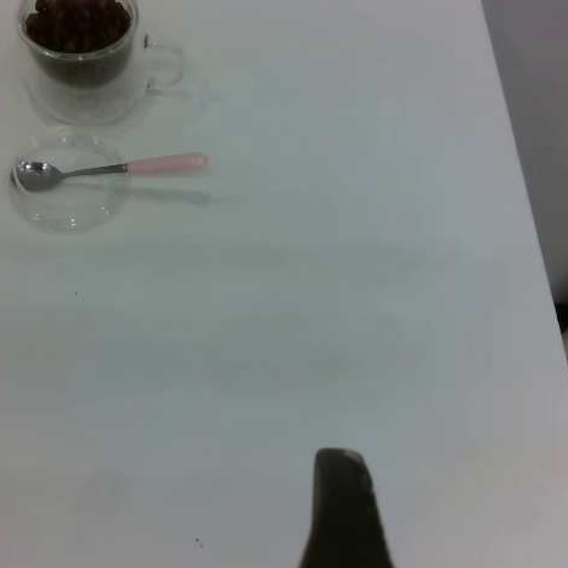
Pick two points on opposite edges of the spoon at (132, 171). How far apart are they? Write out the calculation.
Physical size: about 13.6 cm
Edges: (17, 176), (202, 168)
Size in the image = sqrt((202 - 17)^2 + (176 - 168)^2) = 185 px
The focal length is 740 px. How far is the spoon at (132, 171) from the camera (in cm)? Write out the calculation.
Depth = focal length * physical size / size in the image = 740 * 13.6 / 185 = 54.4 cm
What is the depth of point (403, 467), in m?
0.461
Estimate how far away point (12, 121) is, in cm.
56.8
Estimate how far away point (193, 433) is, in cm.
46.4
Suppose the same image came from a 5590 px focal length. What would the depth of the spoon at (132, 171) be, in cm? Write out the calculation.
Depth = focal length * physical size / size in the image = 5590 * 13.6 / 185 = 410.9 cm
